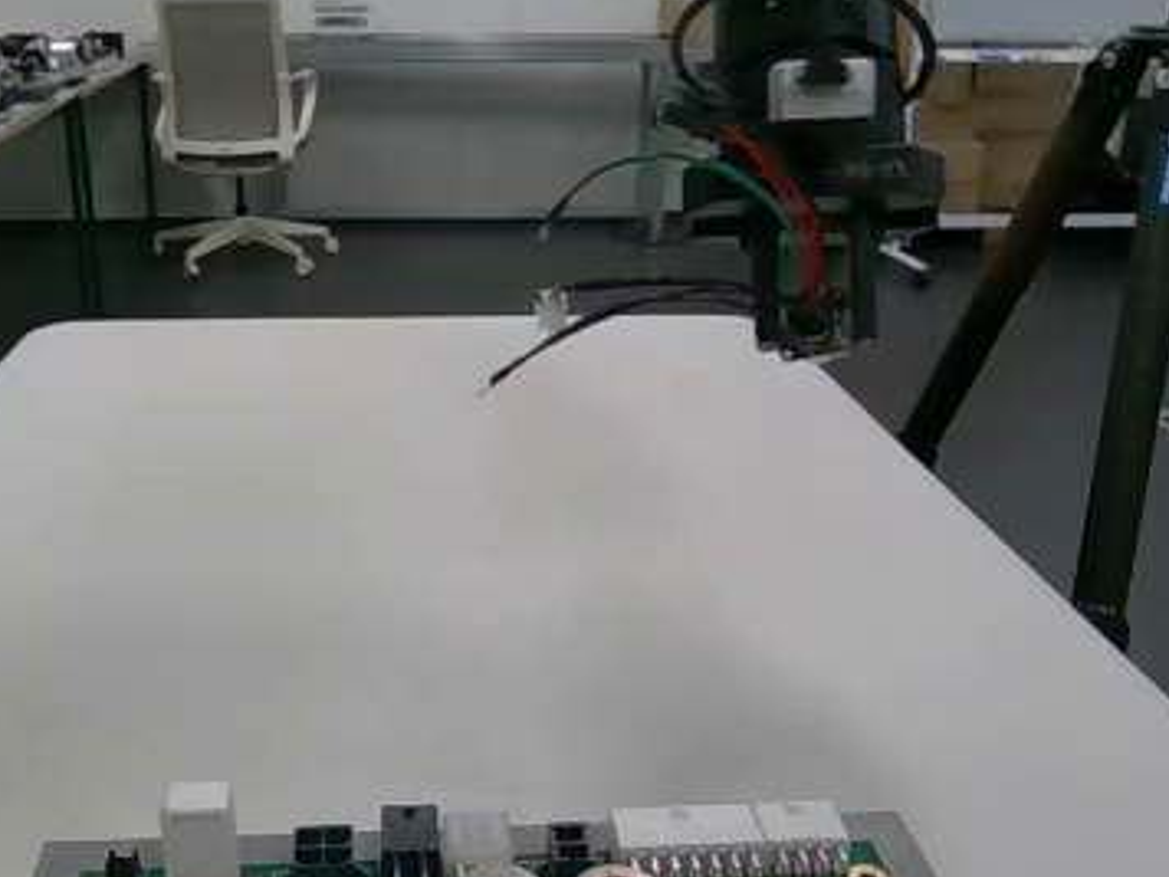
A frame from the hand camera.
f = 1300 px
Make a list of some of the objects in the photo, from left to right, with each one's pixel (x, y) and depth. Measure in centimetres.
cardboard box: [940, 123], 459.0 cm
cardboard box: [1009, 162], 465.1 cm
cardboard box: [1016, 100], 458.2 cm

